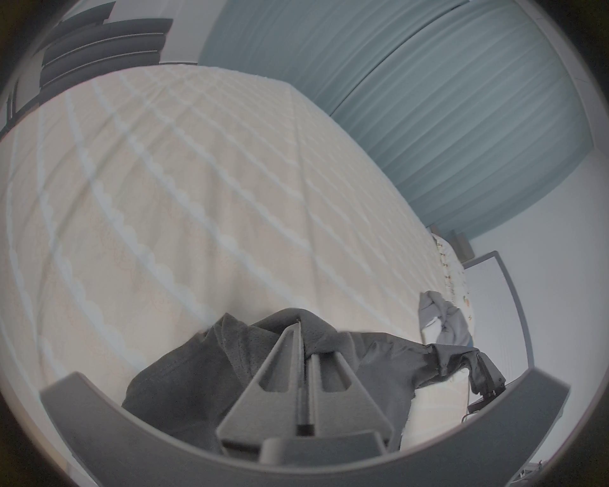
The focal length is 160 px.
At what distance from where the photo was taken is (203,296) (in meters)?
0.141

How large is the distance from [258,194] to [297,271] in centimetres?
12.8

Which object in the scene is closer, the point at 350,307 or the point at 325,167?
the point at 350,307

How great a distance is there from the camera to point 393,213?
0.630 m

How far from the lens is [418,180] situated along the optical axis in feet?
3.698

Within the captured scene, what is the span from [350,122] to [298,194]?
3.925 ft

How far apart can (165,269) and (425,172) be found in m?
1.560

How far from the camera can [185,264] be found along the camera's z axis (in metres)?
0.143

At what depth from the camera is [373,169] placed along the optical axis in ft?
2.579

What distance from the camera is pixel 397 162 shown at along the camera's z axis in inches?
43.78

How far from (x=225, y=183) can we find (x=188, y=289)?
151 millimetres

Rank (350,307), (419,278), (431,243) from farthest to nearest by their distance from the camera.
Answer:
1. (431,243)
2. (419,278)
3. (350,307)

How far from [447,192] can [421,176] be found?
280 millimetres

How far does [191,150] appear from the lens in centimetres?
19.8

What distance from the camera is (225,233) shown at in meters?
0.183

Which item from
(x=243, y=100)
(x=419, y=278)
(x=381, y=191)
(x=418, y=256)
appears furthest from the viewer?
(x=381, y=191)

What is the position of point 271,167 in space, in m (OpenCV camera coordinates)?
(-0.059, -0.142, 0.287)

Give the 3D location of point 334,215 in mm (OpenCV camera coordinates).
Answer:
(65, -58, 337)

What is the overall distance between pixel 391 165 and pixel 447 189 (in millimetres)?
524

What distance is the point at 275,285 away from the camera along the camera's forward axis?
193 millimetres

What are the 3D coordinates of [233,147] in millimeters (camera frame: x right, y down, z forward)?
(-124, -168, 251)

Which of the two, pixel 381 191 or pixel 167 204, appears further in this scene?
pixel 381 191
